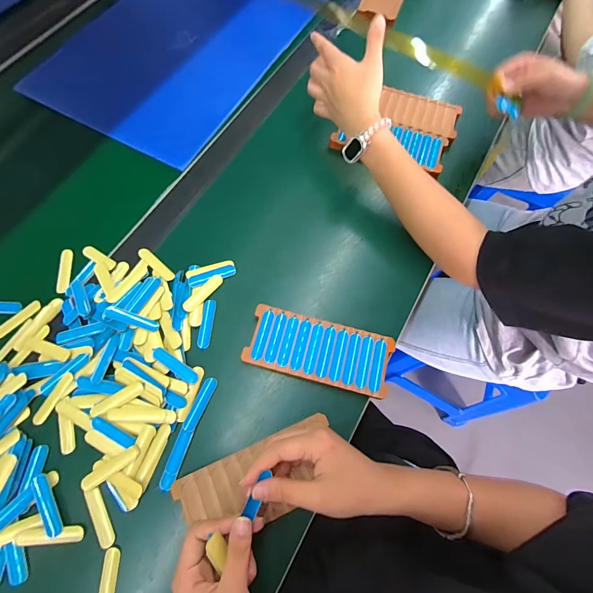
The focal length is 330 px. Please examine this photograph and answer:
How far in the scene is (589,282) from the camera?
32.2cm

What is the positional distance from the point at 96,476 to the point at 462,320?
0.603m

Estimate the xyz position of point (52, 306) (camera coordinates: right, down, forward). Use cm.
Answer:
(-31.0, 1.3, 42.3)

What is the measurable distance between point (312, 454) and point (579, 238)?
0.332 meters

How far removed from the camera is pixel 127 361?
38.8cm

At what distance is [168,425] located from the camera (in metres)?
0.372

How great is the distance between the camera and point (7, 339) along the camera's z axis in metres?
0.412

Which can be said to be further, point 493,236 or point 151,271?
point 151,271

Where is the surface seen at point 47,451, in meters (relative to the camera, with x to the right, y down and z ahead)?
(-0.272, 0.169, 0.363)

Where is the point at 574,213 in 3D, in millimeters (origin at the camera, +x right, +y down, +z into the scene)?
(424, -127, 507)

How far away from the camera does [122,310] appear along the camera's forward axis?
0.403 m

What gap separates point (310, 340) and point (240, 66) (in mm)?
519

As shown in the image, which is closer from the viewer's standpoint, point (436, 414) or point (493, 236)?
point (493, 236)

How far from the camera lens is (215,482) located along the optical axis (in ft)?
1.140

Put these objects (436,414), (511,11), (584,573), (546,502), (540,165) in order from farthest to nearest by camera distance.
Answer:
(436,414) > (540,165) > (511,11) > (546,502) > (584,573)

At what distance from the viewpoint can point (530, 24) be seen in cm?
68.9

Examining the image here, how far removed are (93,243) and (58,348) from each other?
0.236m

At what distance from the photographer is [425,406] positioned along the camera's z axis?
102.7 centimetres

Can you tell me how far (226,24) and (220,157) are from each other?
0.980ft

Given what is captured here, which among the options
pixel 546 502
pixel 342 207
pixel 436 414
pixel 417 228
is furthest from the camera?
pixel 436 414

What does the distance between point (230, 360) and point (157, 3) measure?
2.231 feet

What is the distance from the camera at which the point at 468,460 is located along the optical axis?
100.9cm

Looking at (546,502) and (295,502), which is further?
(546,502)
